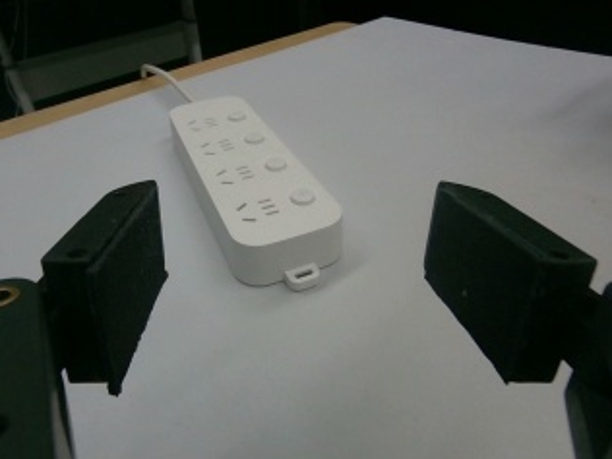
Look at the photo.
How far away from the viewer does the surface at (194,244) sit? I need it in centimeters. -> I'd say 27.3 centimeters.
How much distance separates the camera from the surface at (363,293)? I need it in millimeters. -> Estimated at 241 millimeters.
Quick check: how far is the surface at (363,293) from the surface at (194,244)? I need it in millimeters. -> ~113 millimeters
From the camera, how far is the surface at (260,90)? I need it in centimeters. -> Maybe 47.6 centimeters.
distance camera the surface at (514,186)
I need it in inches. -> The camera is 12.7 inches from the surface at (514,186).
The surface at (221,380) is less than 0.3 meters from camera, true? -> yes
